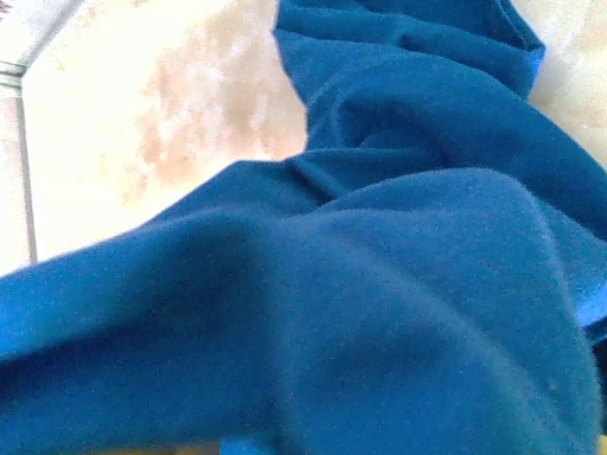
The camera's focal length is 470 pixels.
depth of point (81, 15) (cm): 55.5
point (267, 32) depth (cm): 32.9
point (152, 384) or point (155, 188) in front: point (152, 384)
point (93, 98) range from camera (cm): 53.6
